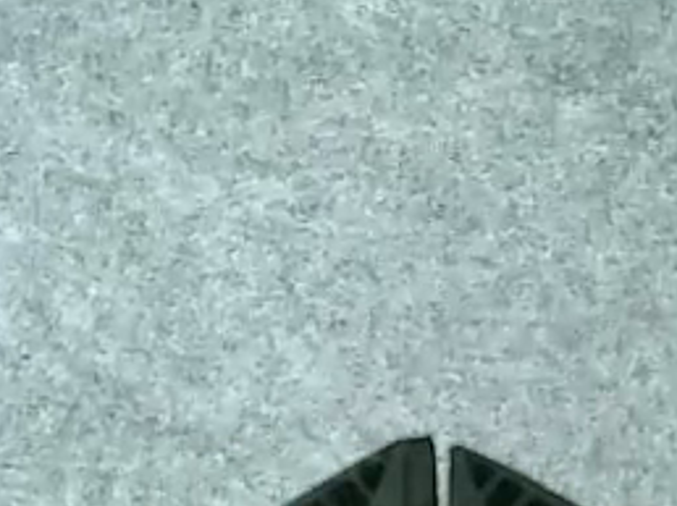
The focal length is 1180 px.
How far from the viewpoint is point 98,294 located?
0.272 metres

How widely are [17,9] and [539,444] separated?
0.489 ft

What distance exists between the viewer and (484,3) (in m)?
0.238

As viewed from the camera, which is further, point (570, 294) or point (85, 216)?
point (85, 216)

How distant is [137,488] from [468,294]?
8.8 centimetres

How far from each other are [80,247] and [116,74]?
1.54 inches

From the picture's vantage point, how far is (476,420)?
9.55 inches

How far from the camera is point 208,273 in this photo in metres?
0.262

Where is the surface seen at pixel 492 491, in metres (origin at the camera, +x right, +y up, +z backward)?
(0.016, -0.024, -0.120)

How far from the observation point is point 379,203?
248mm

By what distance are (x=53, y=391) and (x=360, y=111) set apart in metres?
0.095

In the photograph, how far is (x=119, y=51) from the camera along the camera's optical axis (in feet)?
0.877

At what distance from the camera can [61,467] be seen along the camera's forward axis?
0.277 meters

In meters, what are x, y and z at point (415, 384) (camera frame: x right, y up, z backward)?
(0.016, -0.027, -0.247)

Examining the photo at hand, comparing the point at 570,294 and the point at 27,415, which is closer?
the point at 570,294

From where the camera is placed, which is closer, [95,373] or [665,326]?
[665,326]

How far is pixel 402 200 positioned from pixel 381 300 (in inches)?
0.84

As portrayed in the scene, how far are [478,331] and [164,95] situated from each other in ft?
0.281

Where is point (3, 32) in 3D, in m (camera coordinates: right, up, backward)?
(-0.073, 0.049, -0.277)

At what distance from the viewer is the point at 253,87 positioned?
257 millimetres

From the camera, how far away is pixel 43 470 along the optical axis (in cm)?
27.9
